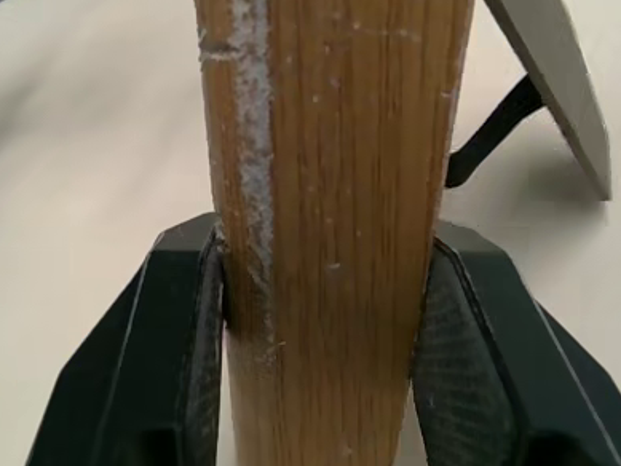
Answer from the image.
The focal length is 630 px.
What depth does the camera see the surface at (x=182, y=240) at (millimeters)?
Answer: Its depth is about 79 millimeters.
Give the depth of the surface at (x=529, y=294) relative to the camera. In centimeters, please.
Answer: Somewhere near 7.2 centimeters.
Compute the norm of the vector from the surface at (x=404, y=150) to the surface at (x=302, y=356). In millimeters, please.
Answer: Close to 32 millimeters.
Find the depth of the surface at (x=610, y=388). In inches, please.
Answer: 2.6 inches, roughly.
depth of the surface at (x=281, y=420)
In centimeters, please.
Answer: Roughly 9.5 centimeters from the viewpoint.
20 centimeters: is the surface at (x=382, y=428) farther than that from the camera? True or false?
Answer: False.
